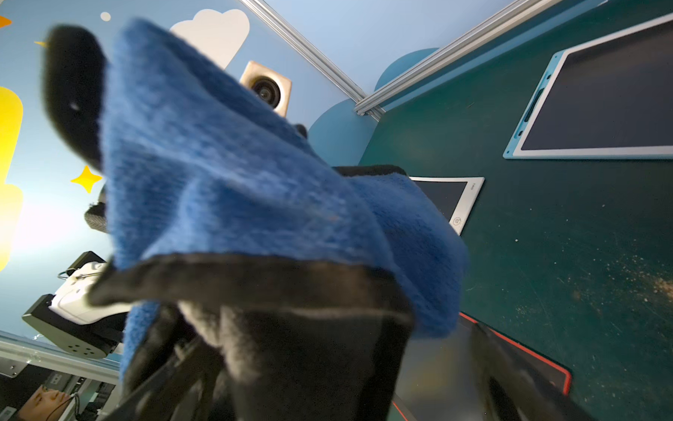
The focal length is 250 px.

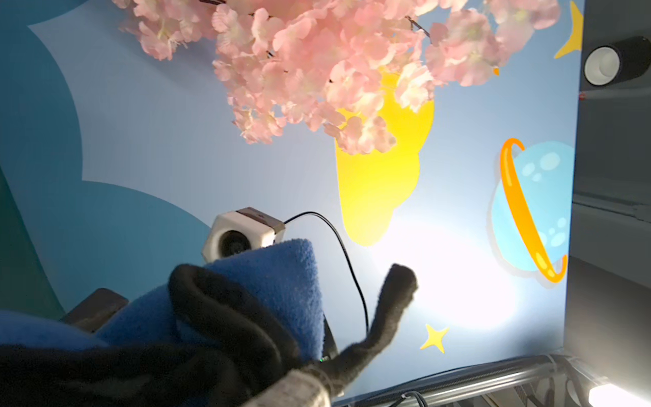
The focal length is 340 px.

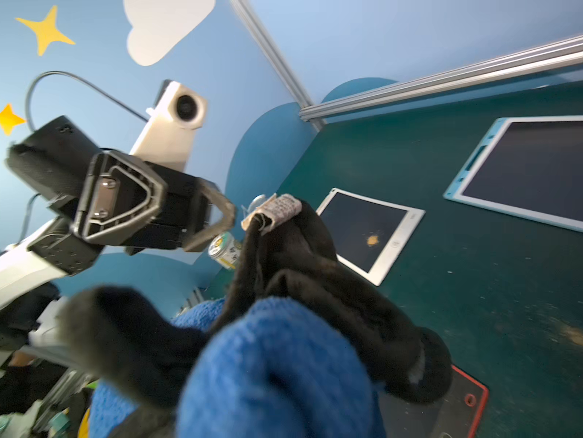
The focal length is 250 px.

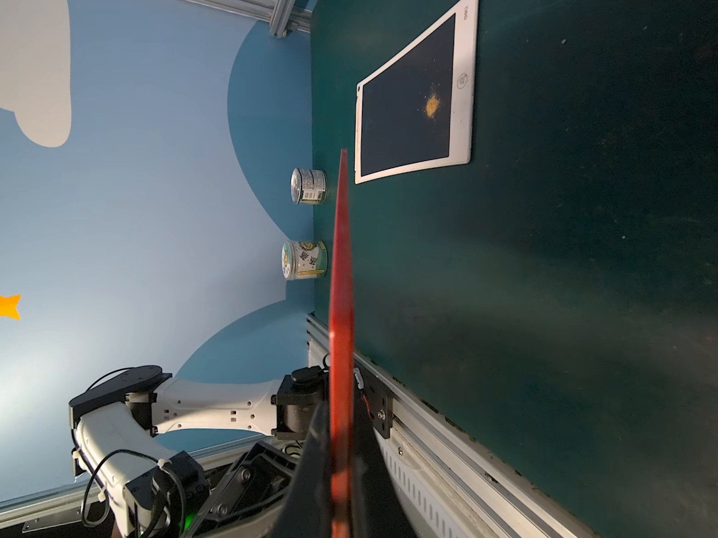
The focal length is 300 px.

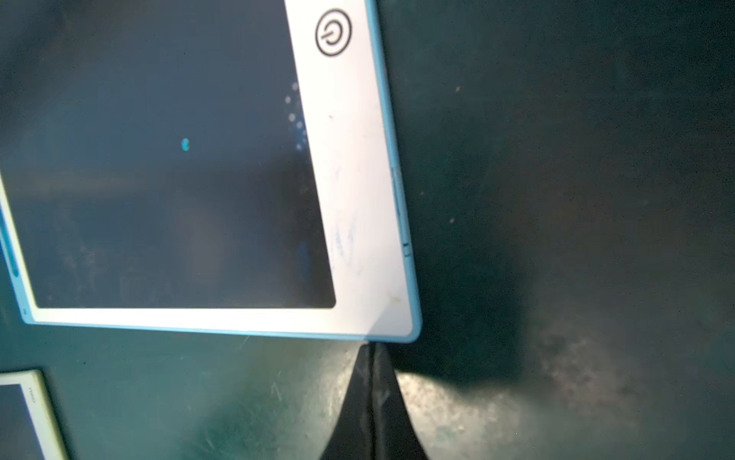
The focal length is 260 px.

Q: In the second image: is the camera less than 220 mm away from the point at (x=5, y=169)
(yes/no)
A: No.
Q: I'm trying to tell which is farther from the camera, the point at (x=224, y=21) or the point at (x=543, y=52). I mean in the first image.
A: The point at (x=224, y=21).
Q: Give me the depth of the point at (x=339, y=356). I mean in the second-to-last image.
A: Roughly 75 mm.
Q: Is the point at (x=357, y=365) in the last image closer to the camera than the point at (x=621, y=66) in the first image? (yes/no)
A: Yes.
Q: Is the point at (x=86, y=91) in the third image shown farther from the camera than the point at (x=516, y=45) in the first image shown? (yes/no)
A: Yes.
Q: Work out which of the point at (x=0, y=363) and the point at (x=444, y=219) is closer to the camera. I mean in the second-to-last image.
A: The point at (x=444, y=219).
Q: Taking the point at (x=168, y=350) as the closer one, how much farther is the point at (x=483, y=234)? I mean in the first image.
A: Roughly 288 mm.
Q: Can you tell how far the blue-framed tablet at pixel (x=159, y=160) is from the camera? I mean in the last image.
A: Roughly 120 mm.
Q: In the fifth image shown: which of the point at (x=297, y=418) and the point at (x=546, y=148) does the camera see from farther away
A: The point at (x=297, y=418).
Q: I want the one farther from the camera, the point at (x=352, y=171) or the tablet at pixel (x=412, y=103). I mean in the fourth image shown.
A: The point at (x=352, y=171).
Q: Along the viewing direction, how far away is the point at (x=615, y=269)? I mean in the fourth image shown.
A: Roughly 213 mm.
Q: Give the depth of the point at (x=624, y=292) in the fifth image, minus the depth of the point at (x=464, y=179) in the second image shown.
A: -575 mm.
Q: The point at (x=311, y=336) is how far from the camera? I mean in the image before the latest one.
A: Roughly 790 mm.
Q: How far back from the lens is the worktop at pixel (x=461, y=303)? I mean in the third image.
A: Roughly 351 mm.
